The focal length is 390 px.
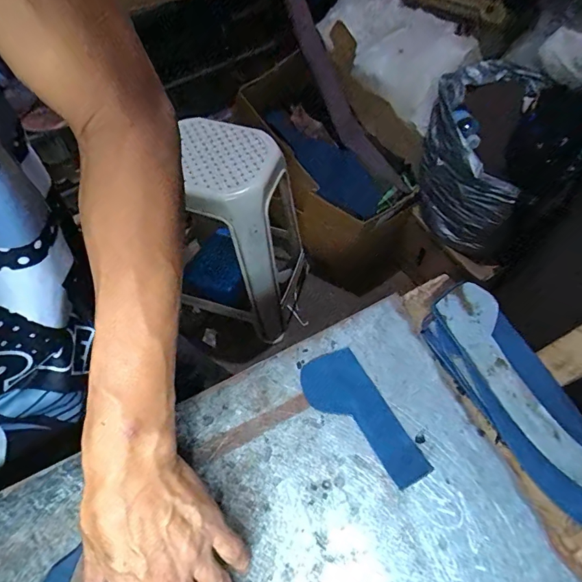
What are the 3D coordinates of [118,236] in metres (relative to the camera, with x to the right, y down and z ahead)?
(-0.112, -0.035, 0.259)

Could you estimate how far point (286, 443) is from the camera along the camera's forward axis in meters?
0.356

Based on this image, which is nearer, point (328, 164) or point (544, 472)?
point (544, 472)

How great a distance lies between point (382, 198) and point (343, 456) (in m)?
1.210

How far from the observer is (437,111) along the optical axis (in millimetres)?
1137

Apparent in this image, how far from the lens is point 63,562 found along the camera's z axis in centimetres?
30.9

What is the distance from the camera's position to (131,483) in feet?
0.805

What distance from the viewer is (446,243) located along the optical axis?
4.111 feet

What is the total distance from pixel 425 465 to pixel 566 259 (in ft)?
3.219

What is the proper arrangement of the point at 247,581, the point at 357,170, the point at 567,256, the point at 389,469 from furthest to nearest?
1. the point at 357,170
2. the point at 567,256
3. the point at 389,469
4. the point at 247,581

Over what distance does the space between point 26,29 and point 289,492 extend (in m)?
0.358

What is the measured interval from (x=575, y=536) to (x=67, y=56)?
19.94 inches

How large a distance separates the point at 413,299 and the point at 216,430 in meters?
0.247

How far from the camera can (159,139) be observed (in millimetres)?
273

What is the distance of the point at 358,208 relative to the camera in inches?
57.90

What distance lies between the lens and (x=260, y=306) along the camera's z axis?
1.199 m

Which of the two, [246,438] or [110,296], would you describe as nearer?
[110,296]

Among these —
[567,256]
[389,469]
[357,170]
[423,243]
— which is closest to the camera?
[389,469]

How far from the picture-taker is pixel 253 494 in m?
0.336

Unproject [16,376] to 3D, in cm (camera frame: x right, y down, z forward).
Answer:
(-24.0, 7.5, 34.8)

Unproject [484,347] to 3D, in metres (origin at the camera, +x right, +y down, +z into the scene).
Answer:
(0.188, 0.056, 0.376)

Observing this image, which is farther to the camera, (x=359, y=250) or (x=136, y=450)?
(x=359, y=250)

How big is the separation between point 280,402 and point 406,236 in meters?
1.127
